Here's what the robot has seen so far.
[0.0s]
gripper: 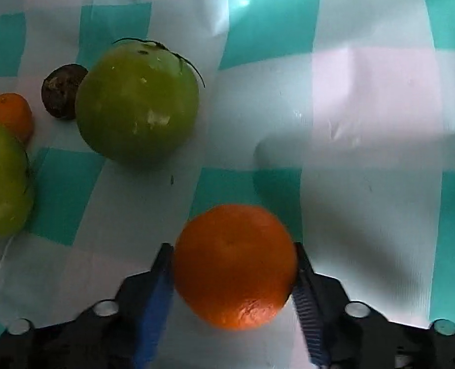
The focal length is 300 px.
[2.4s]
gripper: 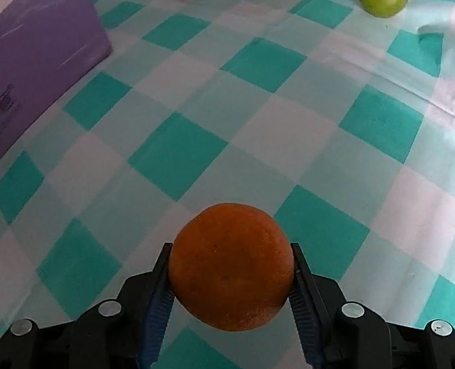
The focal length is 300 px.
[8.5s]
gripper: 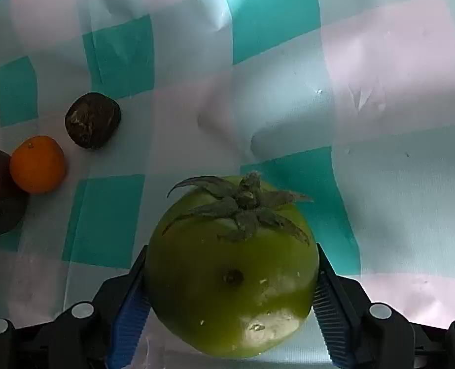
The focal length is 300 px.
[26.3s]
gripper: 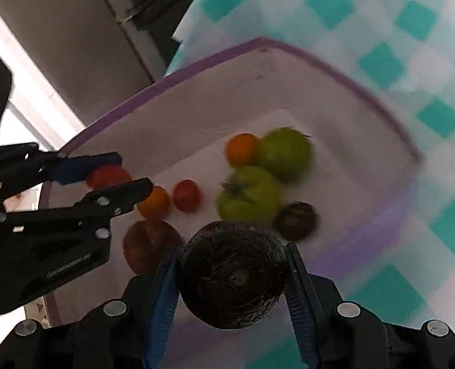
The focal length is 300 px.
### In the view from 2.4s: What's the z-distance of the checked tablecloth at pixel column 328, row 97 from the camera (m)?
0.225

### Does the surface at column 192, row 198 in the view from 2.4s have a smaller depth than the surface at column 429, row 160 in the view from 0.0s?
no

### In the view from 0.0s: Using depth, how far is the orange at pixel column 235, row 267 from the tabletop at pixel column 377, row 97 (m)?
0.087

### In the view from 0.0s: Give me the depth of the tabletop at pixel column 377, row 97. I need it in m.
0.110

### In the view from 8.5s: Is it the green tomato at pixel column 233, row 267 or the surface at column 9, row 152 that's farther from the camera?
surface at column 9, row 152

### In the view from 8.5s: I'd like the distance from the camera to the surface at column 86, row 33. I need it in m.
0.183

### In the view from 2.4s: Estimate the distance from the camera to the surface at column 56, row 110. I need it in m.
0.270

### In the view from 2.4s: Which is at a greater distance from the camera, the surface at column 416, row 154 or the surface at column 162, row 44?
surface at column 162, row 44

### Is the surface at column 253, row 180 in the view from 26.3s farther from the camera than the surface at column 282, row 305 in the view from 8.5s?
yes

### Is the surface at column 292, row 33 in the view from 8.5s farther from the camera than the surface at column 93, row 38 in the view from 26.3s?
no

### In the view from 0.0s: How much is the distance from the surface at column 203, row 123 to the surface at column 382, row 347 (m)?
0.137

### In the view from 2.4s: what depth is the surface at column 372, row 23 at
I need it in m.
0.261

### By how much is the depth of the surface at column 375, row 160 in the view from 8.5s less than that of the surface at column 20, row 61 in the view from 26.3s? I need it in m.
0.784

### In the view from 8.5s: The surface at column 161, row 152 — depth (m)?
0.171

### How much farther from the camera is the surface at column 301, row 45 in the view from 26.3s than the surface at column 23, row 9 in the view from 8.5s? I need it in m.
0.197

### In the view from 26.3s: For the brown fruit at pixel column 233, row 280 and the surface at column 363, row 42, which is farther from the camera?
surface at column 363, row 42

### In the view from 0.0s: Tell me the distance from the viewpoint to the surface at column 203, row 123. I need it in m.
0.163

